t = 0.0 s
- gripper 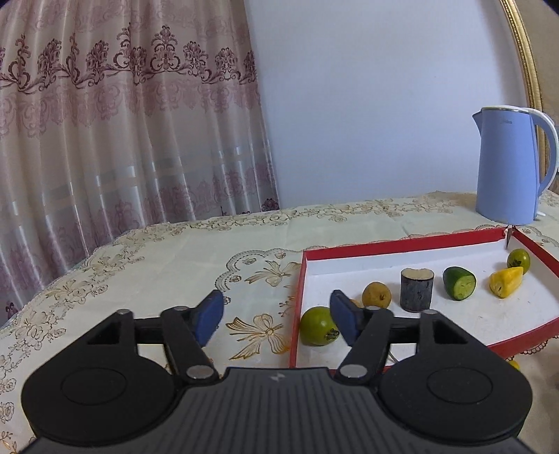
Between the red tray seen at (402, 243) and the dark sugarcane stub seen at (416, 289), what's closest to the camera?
the dark sugarcane stub
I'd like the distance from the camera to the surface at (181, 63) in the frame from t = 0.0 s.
0.821 m
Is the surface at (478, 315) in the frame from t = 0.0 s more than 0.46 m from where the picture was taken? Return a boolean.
false
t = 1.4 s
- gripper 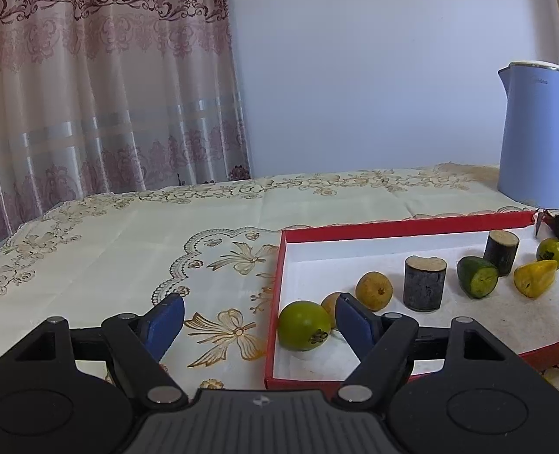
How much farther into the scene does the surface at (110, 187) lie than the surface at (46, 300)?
0.621 m
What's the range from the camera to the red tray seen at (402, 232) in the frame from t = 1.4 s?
0.318 m
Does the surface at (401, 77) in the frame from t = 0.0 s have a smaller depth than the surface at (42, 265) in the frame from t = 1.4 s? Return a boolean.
false
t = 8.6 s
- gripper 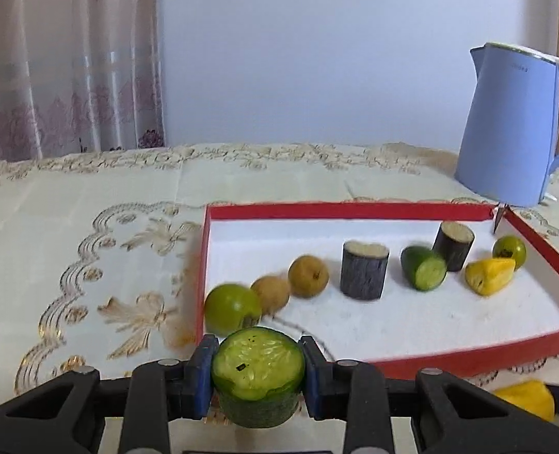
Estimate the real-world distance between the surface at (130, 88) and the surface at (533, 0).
1.299 m
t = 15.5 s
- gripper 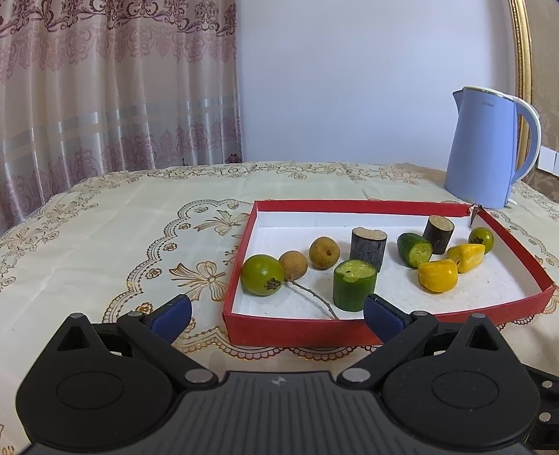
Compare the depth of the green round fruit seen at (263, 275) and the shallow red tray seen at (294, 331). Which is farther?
the green round fruit
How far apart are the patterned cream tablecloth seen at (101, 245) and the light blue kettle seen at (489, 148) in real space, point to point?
0.661 m
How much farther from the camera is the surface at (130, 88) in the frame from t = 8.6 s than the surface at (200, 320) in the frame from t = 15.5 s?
0.986 m
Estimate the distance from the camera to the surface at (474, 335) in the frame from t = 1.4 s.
0.083 m
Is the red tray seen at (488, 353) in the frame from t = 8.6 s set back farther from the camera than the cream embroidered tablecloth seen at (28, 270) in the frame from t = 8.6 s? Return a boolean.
false
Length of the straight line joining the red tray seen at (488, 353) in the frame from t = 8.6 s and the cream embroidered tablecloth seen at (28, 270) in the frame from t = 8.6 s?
0.361 m
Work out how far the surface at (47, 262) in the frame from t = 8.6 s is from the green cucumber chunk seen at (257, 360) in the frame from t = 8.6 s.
0.273 m
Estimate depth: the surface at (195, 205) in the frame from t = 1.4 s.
0.519 m
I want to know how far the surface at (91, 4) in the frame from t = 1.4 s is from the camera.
0.681 m
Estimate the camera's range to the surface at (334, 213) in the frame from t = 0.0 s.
0.551 m
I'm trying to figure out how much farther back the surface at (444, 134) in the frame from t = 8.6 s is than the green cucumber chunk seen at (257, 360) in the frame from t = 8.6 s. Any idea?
0.987 m
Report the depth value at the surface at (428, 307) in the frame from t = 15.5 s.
0.201 m
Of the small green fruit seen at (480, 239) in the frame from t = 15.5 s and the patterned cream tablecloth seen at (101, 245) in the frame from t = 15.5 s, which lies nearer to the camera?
the small green fruit
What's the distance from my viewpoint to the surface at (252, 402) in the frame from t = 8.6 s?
0.111 m
